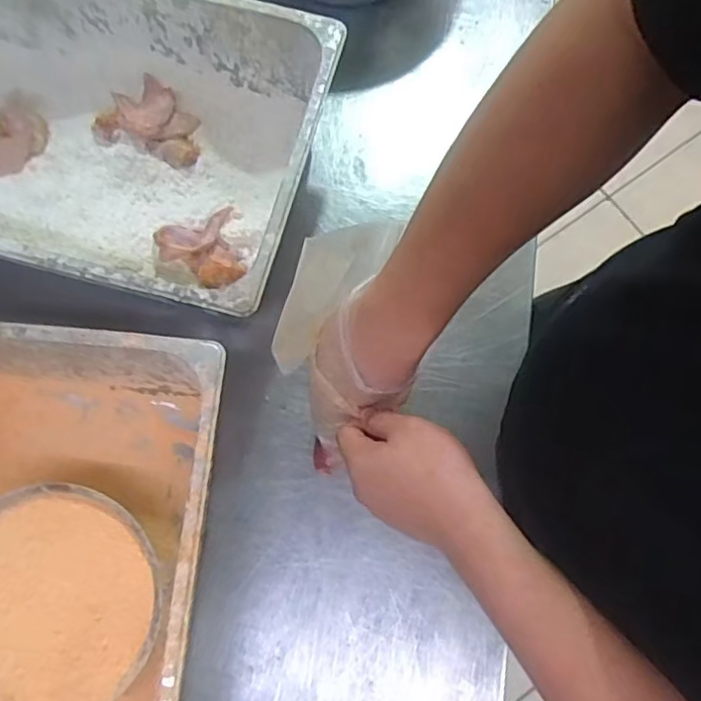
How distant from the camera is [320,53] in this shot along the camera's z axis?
62.5 centimetres

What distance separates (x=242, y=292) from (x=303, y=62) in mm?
288

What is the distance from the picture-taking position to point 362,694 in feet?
1.97

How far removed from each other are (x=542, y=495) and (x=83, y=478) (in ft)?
1.57

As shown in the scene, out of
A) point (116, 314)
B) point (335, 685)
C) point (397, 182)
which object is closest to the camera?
point (335, 685)

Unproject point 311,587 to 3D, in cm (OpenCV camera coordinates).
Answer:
(-4.1, 24.9, 62.9)

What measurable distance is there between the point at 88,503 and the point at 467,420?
40.3 centimetres

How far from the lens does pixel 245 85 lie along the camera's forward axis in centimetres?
72.0

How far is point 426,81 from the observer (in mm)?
774

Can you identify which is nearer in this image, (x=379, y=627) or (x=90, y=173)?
(x=379, y=627)

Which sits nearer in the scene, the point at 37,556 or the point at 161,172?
the point at 37,556

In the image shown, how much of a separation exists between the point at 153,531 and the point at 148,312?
9.54 inches

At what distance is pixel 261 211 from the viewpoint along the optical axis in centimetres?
69.9

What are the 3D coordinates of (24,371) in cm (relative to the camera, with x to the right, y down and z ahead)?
(-35.2, 2.3, 63.9)

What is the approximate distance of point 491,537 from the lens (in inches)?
15.10

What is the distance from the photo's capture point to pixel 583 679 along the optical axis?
0.34 meters

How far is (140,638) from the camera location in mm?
551

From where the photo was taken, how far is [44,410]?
0.66 metres

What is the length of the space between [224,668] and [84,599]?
16.0cm

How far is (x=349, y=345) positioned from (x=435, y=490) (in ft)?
0.41

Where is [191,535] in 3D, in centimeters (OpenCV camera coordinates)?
(-13.3, 15.4, 49.8)

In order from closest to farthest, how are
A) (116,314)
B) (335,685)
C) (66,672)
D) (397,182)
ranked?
(66,672), (335,685), (116,314), (397,182)

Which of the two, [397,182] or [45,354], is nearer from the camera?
[45,354]
